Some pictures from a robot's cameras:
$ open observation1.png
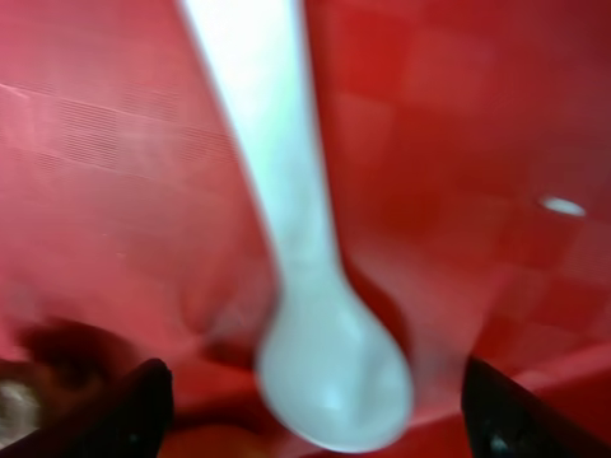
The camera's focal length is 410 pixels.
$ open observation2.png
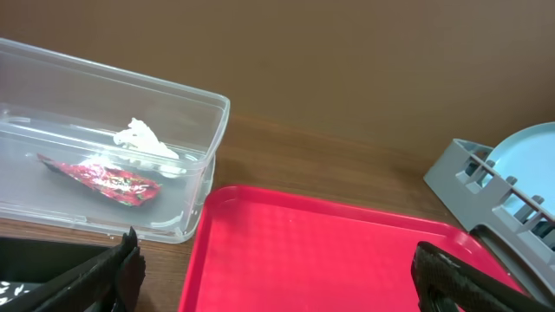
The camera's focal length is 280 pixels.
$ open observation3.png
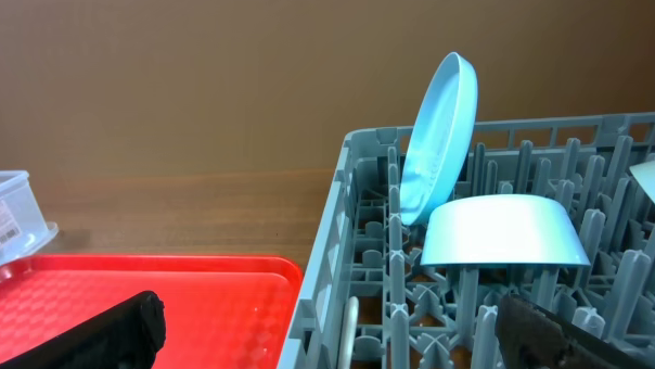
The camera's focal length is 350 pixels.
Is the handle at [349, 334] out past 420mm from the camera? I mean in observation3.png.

No.

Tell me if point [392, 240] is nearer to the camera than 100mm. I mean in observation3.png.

No.

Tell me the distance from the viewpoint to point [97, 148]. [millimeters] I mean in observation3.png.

691

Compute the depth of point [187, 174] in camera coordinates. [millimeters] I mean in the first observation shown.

83

